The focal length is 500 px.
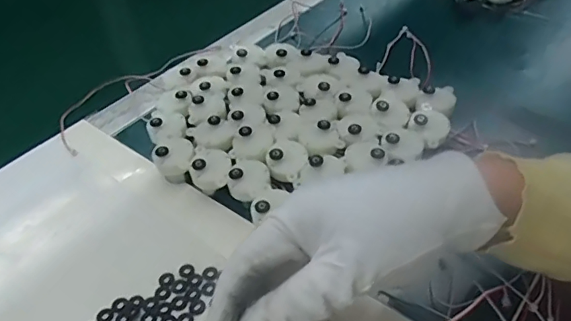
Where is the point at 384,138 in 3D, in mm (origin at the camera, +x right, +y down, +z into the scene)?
(76, -17, 382)

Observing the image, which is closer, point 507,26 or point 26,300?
point 26,300

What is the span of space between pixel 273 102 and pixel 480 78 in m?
0.207

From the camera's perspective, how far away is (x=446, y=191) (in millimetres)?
238

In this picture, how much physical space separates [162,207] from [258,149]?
87 mm

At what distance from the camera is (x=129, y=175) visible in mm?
412

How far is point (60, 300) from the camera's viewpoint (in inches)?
12.91

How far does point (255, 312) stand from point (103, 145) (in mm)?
270

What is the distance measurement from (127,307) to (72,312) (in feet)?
0.117

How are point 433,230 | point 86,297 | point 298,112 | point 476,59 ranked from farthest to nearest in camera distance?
point 476,59 → point 298,112 → point 86,297 → point 433,230

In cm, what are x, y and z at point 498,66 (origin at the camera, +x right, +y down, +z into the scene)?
(21.0, -9.3, 48.9)

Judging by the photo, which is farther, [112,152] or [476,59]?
[476,59]

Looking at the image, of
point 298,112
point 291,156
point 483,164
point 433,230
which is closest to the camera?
point 433,230

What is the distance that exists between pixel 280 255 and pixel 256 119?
0.191 meters

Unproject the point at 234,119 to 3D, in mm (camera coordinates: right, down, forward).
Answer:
(-43, -34, 413)

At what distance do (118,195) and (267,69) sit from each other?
0.179m

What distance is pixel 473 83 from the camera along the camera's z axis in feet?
1.559

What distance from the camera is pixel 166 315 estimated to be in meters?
0.316

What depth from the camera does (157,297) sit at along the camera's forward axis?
0.326 m

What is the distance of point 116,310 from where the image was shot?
0.320 meters

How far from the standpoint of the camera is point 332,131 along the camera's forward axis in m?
0.397

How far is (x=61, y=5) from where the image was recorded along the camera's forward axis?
0.914 meters

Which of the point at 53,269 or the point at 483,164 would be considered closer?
the point at 483,164
